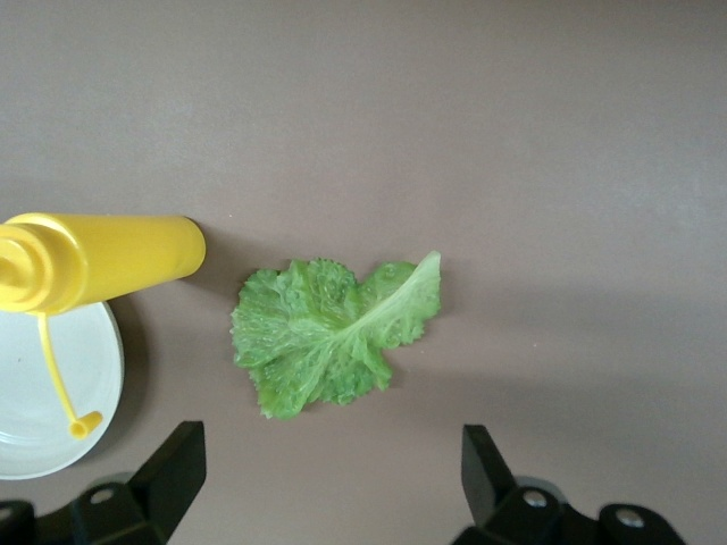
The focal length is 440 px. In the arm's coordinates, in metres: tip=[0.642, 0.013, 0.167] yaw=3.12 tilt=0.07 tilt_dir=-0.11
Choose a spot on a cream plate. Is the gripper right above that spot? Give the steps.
Cream plate: at (39, 447)
Where the gripper would land: (364, 336)
Error right in the picture ≈ -0.266 m
Error up in the picture ≈ -0.097 m
Picture right, in the arm's axes = (cos(yaw), sin(yaw)) = (cos(3.12), sin(3.12)) = (-1.000, 0.022)
Picture up, in the arm's axes = (-sin(yaw), cos(yaw)) = (-0.022, -1.000)
Move = error right · picture right + error up · picture up = -0.266 · (-1.000, 0.022) + (-0.097) · (-0.022, -1.000) = (0.268, 0.091) m
Goal = tip + move = (0.642, 0.013) + (0.268, 0.091) = (0.910, 0.104) m
Distance to move = √(0.268² + 0.091²) = 0.283 m
Lined up (within 0.02 m)? 0.283 ≥ 0.02, so no
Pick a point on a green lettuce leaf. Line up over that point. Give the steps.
Green lettuce leaf: at (311, 328)
Where the gripper would land: (364, 336)
Error right in the picture ≈ -0.038 m
Error up in the picture ≈ 0.004 m
Picture right, in the arm's axes = (cos(yaw), sin(yaw)) = (cos(3.12), sin(3.12)) = (-1.000, 0.022)
Picture up, in the arm's axes = (-sin(yaw), cos(yaw)) = (-0.022, -1.000)
Move = error right · picture right + error up · picture up = -0.038 · (-1.000, 0.022) + 0.004 · (-0.022, -1.000) = (0.038, -0.005) m
Goal = tip + move = (0.642, 0.013) + (0.038, -0.005) = (0.680, 0.008) m
Distance to move = √(0.038² + (-0.005)²) = 0.038 m
Lined up to begin with (within 0.02 m)? 0.038 ≥ 0.02, so no
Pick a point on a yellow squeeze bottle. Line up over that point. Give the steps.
Yellow squeeze bottle: at (64, 261)
Where the gripper would land: (364, 336)
Error right in the picture ≈ -0.125 m
Error up in the picture ≈ 0.063 m
Picture right, in the arm's axes = (cos(yaw), sin(yaw)) = (cos(3.12), sin(3.12)) = (-1.000, 0.022)
Picture up, in the arm's axes = (-sin(yaw), cos(yaw)) = (-0.022, -1.000)
Move = error right · picture right + error up · picture up = -0.125 · (-1.000, 0.022) + 0.063 · (-0.022, -1.000) = (0.124, -0.066) m
Goal = tip + move = (0.642, 0.013) + (0.124, -0.066) = (0.766, -0.053) m
Distance to move = √(0.124² + (-0.066)²) = 0.140 m
Lined up to begin with (within 0.02 m)? 0.140 ≥ 0.02, so no
